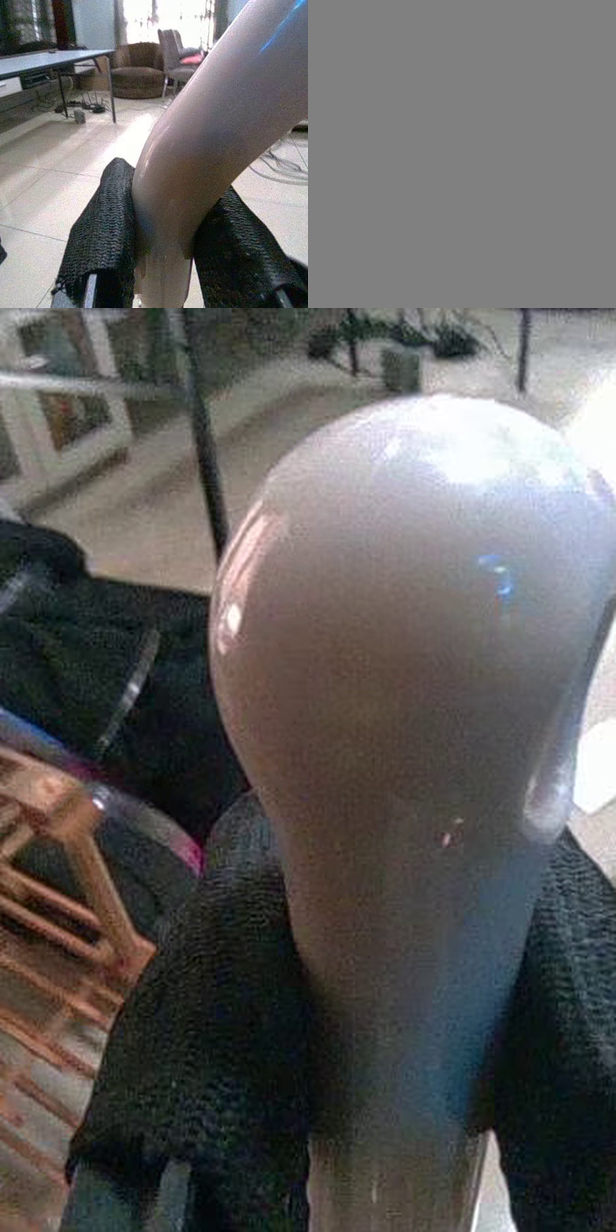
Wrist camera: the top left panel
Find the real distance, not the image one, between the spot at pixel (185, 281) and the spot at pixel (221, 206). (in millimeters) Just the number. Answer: 39
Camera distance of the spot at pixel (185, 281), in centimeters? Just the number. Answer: 8.9
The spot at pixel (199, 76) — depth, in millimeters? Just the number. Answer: 63
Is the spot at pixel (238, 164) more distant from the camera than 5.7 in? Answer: no
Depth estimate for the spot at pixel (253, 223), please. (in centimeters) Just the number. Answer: 6.2
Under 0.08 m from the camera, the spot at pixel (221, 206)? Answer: yes
